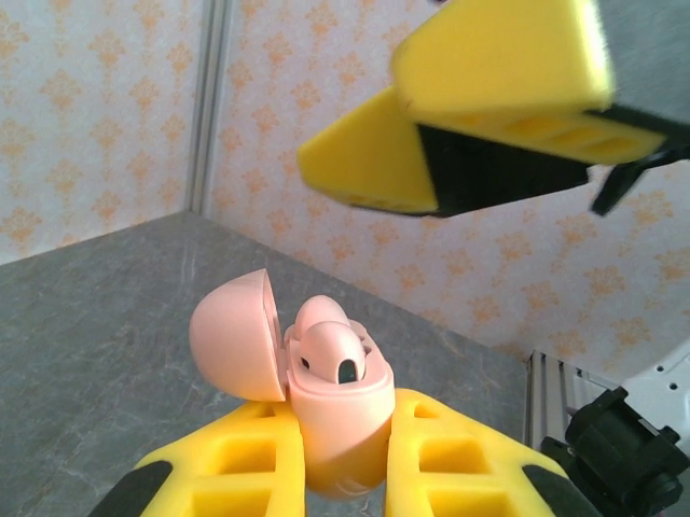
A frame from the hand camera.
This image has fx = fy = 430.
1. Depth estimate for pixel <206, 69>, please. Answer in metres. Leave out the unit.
0.783
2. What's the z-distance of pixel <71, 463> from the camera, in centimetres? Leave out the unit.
36.1
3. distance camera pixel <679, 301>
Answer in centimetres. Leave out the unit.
61.7
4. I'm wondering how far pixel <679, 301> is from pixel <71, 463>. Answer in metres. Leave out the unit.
0.782
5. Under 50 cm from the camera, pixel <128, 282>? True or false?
false
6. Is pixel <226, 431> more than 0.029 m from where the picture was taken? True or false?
true
